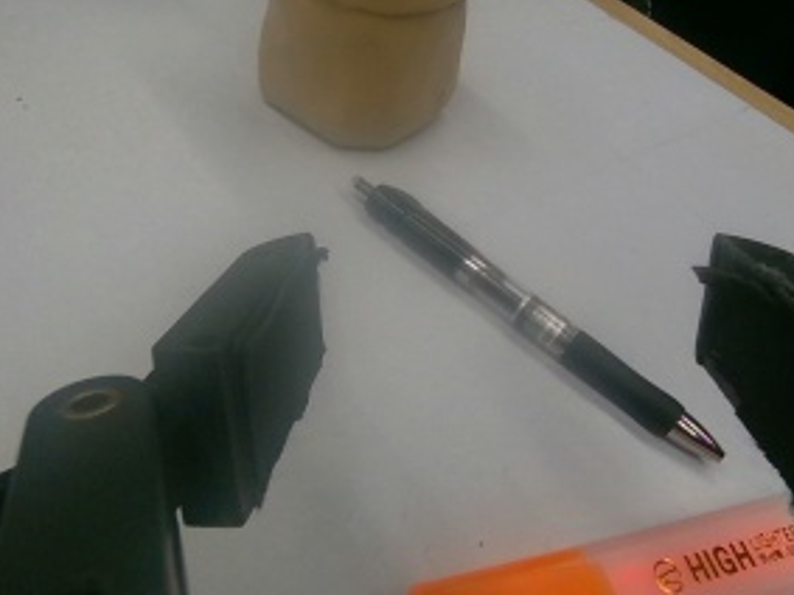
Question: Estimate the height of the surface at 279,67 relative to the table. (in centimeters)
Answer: Its height is 2.3 centimetres.

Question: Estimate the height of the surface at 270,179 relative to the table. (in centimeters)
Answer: It's 0.0 centimetres up.

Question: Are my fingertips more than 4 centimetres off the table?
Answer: yes

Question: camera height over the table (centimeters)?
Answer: The camera is at 14.4 centimetres.

